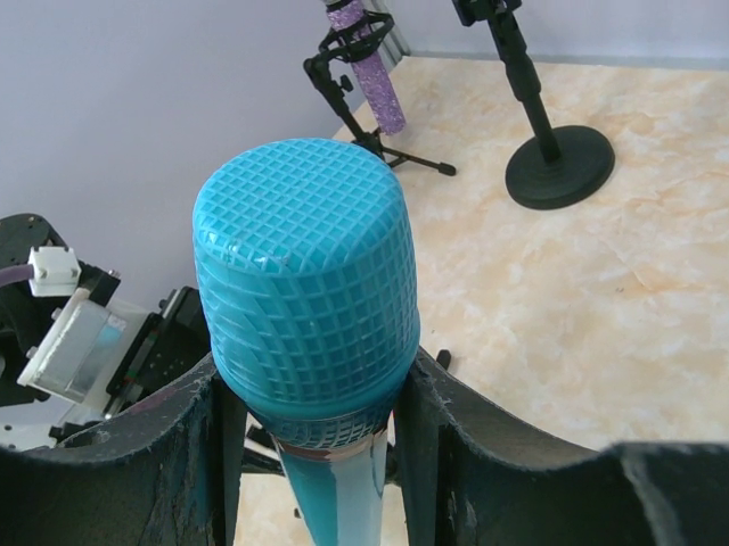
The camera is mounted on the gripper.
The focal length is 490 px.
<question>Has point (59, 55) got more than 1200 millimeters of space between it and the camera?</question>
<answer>no</answer>
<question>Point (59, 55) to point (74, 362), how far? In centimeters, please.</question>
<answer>58.3 centimeters</answer>
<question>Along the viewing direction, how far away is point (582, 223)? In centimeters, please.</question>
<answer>49.7 centimeters</answer>
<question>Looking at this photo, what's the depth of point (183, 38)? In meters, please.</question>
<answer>0.701 meters</answer>
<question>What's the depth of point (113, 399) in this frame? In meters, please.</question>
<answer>0.242 meters</answer>
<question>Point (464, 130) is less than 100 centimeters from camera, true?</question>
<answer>yes</answer>
